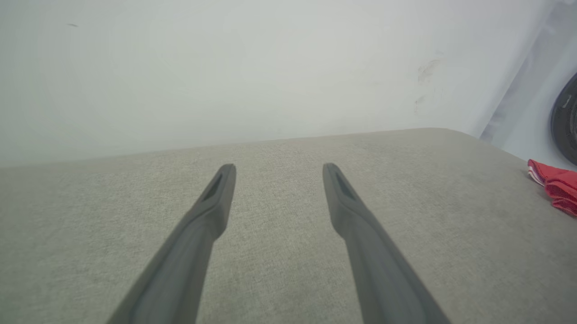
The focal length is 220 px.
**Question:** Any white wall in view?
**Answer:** Yes

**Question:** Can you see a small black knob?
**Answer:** No

